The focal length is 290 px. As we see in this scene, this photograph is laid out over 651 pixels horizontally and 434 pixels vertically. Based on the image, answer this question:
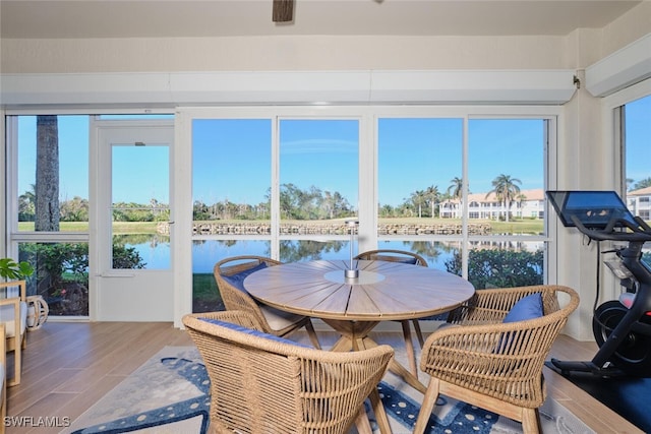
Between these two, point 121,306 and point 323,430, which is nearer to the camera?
point 323,430

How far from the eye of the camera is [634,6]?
8.34ft

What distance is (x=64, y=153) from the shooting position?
3396 mm

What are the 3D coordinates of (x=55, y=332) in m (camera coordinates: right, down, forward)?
(-2.74, 1.18, 2.99)

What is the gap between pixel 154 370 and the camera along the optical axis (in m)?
2.27

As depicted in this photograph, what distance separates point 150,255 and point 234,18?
8.76 feet

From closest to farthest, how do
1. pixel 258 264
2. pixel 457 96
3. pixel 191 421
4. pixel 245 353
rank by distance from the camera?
pixel 245 353
pixel 191 421
pixel 258 264
pixel 457 96

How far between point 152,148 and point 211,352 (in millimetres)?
3081

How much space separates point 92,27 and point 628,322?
511 centimetres

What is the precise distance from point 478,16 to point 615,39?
4.30 feet

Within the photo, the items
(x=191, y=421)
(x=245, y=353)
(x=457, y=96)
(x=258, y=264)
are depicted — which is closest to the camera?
(x=245, y=353)

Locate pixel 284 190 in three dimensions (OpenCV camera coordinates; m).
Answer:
(-0.45, -0.29, 3.20)

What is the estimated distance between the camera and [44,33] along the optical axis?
2949 mm

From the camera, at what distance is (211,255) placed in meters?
3.24

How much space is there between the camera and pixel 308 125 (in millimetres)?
3178

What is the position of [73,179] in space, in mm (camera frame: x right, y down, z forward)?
(-2899, -433, 3391)

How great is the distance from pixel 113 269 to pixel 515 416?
390 cm

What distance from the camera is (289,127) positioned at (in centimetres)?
318

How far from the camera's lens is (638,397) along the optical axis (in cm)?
198

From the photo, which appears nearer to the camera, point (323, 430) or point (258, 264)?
point (323, 430)

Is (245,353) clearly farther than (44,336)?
No

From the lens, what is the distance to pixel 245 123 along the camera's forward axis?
3.20 meters

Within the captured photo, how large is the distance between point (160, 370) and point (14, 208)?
9.23 feet
